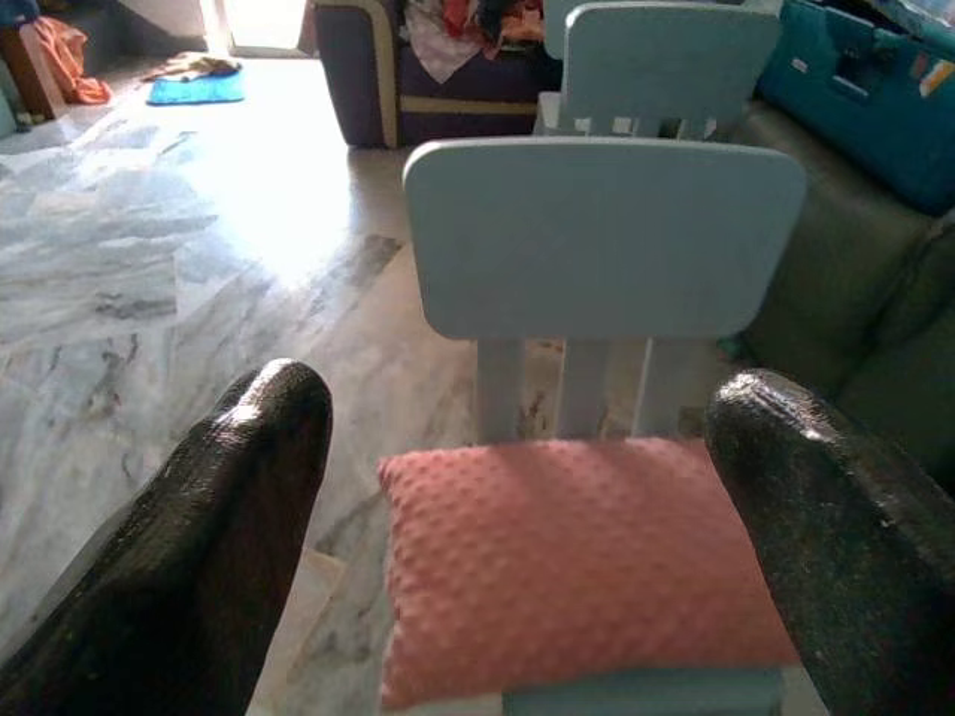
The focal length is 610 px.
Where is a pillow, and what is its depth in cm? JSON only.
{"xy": [555, 560], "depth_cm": 51.3}
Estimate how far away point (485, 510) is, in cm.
55.2
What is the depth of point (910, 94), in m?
0.870
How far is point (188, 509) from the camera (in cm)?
6.4
